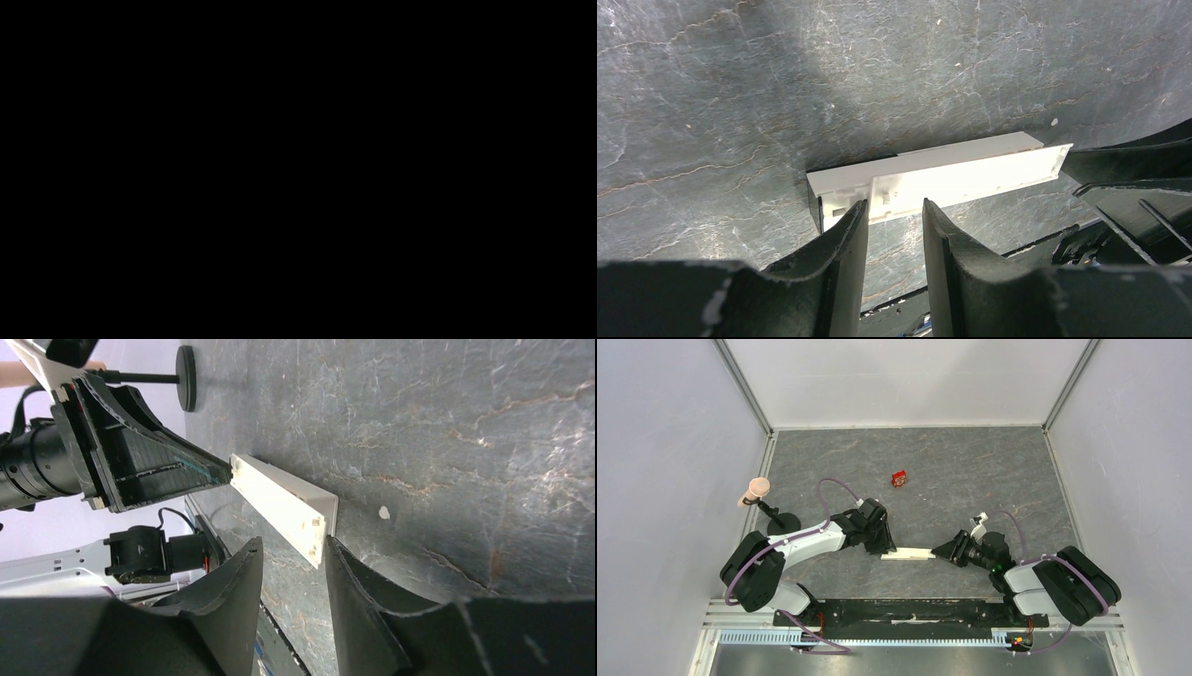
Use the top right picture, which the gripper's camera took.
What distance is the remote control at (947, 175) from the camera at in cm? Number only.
16.8
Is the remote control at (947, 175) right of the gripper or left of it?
right
